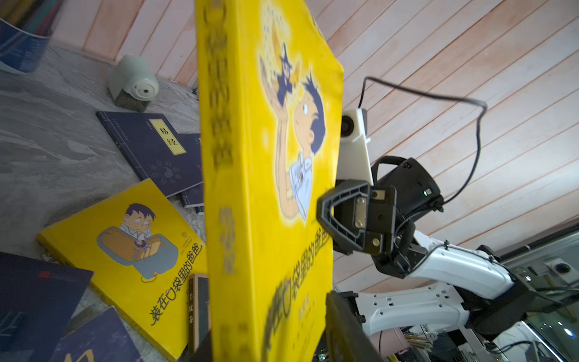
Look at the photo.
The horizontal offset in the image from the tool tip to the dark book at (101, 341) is 0.19 meters left.
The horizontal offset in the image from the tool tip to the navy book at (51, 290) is 0.23 meters left.
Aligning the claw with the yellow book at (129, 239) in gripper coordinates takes 0.22 meters left and 0.10 meters down.
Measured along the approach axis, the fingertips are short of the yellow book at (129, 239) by 0.16 meters.
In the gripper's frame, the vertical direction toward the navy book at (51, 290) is down.
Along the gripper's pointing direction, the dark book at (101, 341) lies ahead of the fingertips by 0.05 meters.
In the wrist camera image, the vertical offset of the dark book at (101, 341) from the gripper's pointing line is 0.14 meters down.
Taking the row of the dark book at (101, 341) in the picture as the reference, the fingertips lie above it.
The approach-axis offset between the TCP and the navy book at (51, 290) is 0.07 meters.
